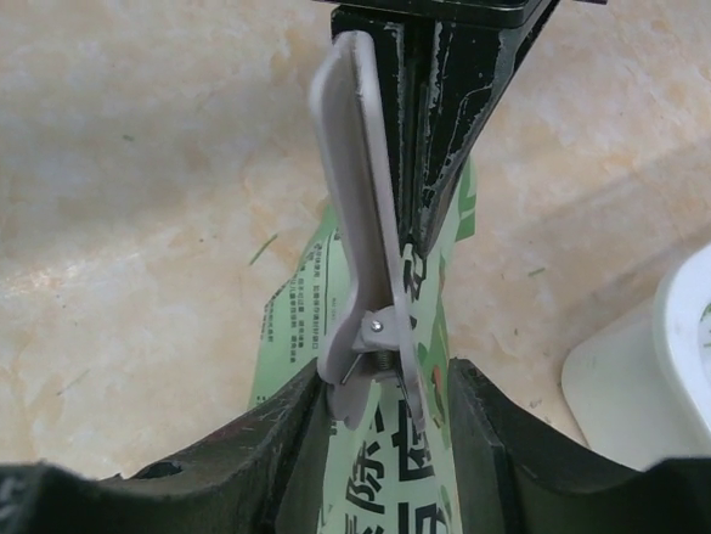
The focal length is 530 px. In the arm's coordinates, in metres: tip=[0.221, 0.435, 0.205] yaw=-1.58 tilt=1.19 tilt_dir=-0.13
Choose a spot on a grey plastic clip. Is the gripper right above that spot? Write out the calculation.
Grey plastic clip: at (370, 353)
Going straight down, the gripper lands at: (393, 368)
Offset right in the picture ≈ -0.010 m
Offset up in the picture ≈ 0.001 m
Picture right, in the arm's axes = (cos(yaw), sin(yaw)) = (cos(-1.58), sin(-1.58)) = (-0.009, -1.000)
Picture up, in the arm's axes = (-sin(yaw), cos(yaw)) = (1.000, -0.009)
Move = offset right × picture right + offset up × picture up = -0.010 × (-0.009, -1.000) + 0.001 × (1.000, -0.009) = (0.001, 0.010) m
Goal = tip + move = (0.221, 0.435) + (0.001, 0.010) = (0.222, 0.445) m
Distance to move = √(0.001² + 0.010²) = 0.010 m
Lined up (within 0.02 m)? 0.010 < 0.02, so yes
